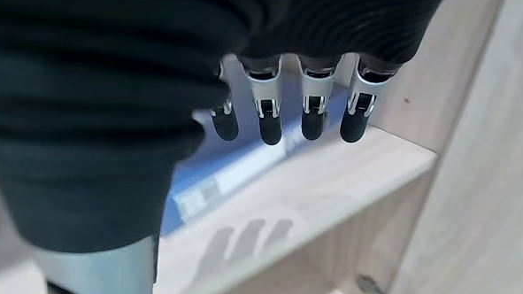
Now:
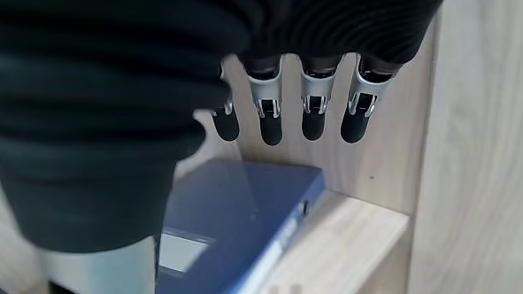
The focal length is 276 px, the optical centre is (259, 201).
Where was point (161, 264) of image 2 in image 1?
hidden
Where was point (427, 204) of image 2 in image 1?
[463, 139]
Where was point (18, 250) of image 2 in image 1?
hidden
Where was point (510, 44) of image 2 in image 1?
out of view
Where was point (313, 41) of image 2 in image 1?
on the gripper
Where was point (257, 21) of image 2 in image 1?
on the gripper
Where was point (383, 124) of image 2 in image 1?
[439, 26]
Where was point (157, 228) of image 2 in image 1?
on the gripper
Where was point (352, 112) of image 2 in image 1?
on the gripper
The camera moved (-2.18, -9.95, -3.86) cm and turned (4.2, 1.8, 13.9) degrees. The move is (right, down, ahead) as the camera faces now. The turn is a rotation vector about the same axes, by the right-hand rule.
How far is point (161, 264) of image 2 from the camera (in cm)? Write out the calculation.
Same point in image 1: hidden, so can't triangulate
Depth ~ 34.8 cm
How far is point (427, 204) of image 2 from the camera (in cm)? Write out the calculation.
Same point in image 1: (463, 139)
Lens distortion: small
Without the rotation = (463, 139) rotated by (-4.2, -1.8, -13.9) degrees = (429, 117)
Shift in y = 117 - 204 = -87 px
Pixels from centre = 117 - 201 = -84 px
Depth = (focal length * move down - pixels from centre * move ahead) / shift = (276 * (-9.95) - (-84) * (-3.86)) / (-87) = (-2746.2 - 324.24) / (-87) = -3070.44 / (-87) = 35.3 cm
